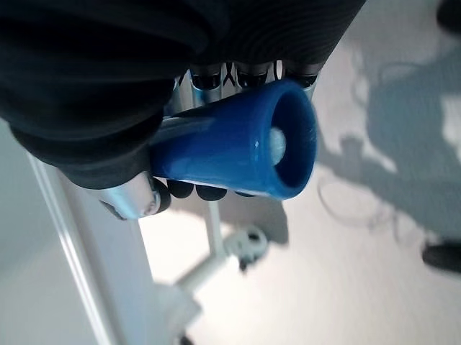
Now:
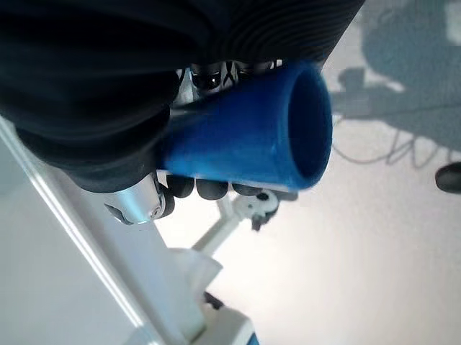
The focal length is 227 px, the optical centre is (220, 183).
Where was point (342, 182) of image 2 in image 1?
[328, 239]
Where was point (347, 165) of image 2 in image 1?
[335, 224]
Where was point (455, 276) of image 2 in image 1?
out of view
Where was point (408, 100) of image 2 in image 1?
[396, 178]
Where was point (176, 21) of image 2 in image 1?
on the gripper
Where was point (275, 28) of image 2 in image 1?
on the gripper
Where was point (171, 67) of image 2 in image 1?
on the gripper
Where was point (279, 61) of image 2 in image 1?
on the gripper
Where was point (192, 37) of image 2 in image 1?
on the gripper
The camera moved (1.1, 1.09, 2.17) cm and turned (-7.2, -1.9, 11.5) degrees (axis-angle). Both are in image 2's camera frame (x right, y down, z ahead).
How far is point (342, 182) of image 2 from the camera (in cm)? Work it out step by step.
Match in image 1: (328, 239)
Lens distortion: small
With the camera's turn undone = (328, 239) rotated by (7.2, 1.9, -11.5) degrees = (342, 187)
Disparity in y = 187 − 182 = 5 px, too small to triangulate
Depth by eye ≈ 49.6 cm
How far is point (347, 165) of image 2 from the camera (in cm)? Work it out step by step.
Match in image 1: (335, 224)
Lens distortion: small
With the camera's turn undone = (335, 224) rotated by (7.2, 1.9, -11.5) degrees = (347, 171)
Disparity in y = 171 − 165 = 6 px, too small to triangulate
Depth by eye ≈ 47.4 cm
